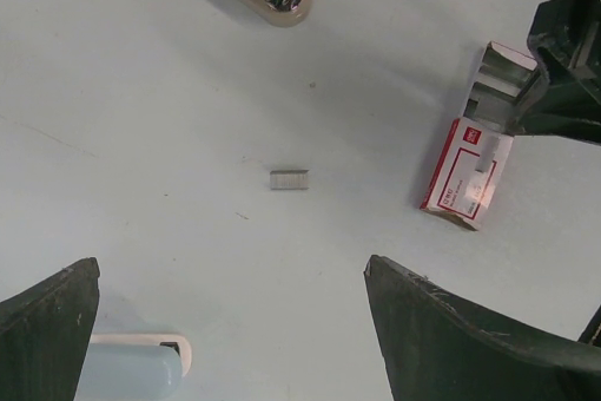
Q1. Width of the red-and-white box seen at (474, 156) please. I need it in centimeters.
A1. approx. 4.2 centimeters

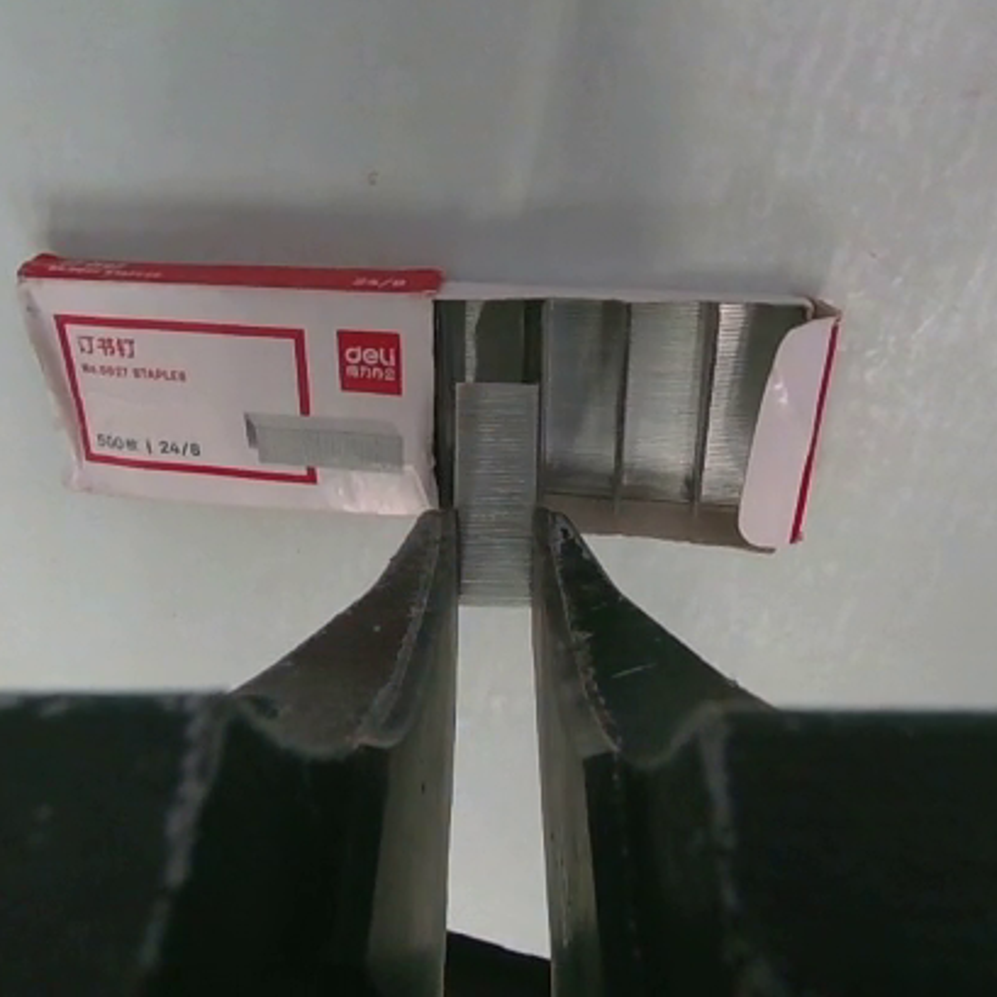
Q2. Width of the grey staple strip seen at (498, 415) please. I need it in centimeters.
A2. approx. 1.3 centimeters

